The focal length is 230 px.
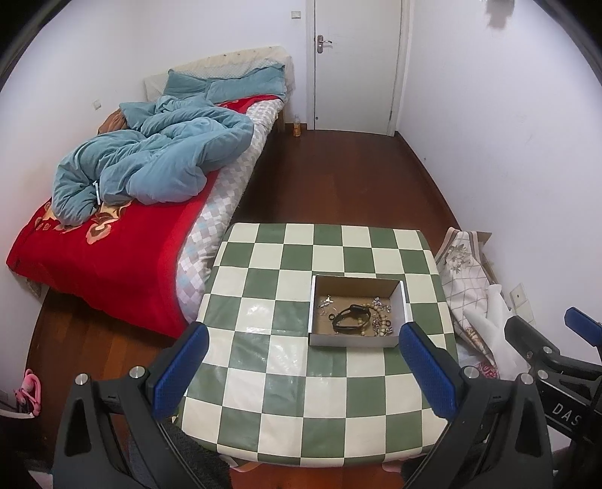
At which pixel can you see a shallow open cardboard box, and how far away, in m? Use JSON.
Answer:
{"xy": [356, 340], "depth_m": 0.389}

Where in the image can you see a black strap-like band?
(348, 319)

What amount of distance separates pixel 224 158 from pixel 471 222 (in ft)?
4.159

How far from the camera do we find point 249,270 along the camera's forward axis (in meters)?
0.545

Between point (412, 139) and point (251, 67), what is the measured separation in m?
1.640

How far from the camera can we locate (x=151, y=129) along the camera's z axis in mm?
933

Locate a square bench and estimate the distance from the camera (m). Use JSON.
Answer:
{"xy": [324, 399], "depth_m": 0.362}

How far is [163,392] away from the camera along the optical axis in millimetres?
62

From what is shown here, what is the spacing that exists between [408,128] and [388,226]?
127.8cm

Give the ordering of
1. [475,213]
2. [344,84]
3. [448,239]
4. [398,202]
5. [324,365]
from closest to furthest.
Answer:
[324,365] < [448,239] < [475,213] < [398,202] < [344,84]

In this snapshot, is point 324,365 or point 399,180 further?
point 399,180

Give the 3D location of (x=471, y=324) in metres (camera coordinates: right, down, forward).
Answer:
(0.620, 0.255, 0.655)

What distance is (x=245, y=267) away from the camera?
55.0 cm

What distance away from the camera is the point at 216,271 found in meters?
0.541

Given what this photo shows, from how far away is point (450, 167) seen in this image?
4.005ft

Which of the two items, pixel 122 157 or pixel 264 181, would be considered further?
pixel 264 181

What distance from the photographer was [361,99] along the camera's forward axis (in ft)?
6.139

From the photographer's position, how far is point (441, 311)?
0.464 metres

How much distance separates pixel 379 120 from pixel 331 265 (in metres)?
2.188

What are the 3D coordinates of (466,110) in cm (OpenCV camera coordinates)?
(96.6, -85.6, 89.9)
